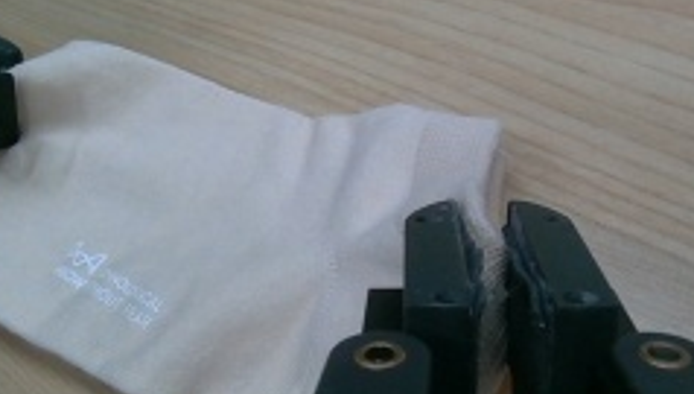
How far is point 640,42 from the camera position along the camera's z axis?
159 millimetres

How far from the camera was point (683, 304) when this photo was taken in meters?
0.118

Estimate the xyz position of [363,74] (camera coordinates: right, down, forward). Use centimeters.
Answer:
(0.6, -3.6, 18.9)

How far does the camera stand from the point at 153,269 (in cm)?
15.5

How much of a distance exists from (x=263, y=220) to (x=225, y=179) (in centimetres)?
2.4

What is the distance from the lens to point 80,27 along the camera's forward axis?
10.19 inches

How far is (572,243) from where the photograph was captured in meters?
0.087

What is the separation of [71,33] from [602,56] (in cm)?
19.7

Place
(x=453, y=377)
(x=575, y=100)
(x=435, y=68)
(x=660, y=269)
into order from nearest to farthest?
(x=453, y=377)
(x=660, y=269)
(x=575, y=100)
(x=435, y=68)

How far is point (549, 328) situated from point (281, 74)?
14.5 centimetres

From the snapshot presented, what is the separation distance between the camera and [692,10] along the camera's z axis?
159 millimetres

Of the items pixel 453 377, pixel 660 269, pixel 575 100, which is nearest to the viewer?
pixel 453 377

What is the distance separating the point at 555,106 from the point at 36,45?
202 mm

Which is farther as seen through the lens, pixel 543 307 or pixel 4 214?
pixel 4 214

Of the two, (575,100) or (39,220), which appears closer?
(575,100)

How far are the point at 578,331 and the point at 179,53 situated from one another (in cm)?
18.7

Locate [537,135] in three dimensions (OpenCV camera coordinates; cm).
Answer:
(4.8, -1.5, 15.4)

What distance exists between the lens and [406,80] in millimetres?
182

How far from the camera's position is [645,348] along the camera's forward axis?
68 mm

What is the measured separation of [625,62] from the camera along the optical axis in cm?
15.7

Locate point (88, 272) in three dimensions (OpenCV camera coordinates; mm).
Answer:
(-63, 19, 165)
